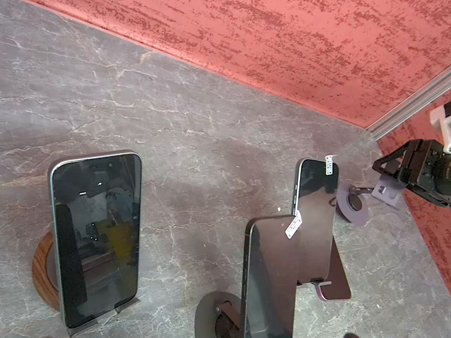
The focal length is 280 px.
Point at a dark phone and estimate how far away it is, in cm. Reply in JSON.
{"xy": [94, 184], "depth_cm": 21.1}
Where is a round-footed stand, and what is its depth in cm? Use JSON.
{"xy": [217, 334], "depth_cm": 33.1}
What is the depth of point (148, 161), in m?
0.403
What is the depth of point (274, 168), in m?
0.532
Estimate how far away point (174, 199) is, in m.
0.394
